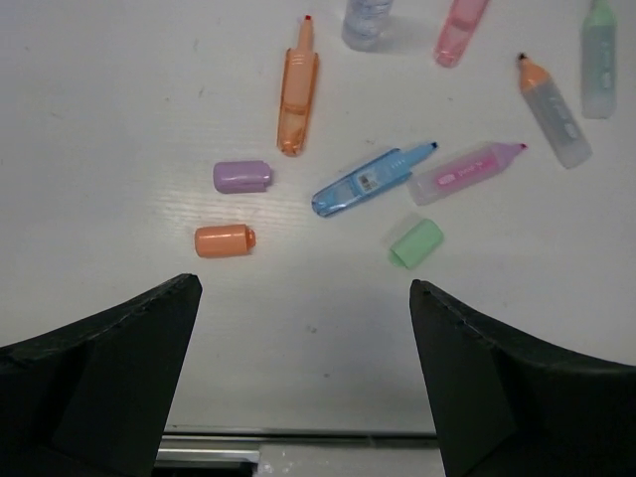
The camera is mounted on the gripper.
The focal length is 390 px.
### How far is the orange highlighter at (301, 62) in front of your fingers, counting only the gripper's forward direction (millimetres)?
221 mm

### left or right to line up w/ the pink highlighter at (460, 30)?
Right

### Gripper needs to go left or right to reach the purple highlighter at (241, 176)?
Left

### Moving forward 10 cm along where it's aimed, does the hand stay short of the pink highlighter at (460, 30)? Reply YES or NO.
YES

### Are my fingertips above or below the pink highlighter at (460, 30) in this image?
Below

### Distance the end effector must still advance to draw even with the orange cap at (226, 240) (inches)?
4 in

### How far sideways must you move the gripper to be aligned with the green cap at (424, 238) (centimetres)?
9 cm to the right

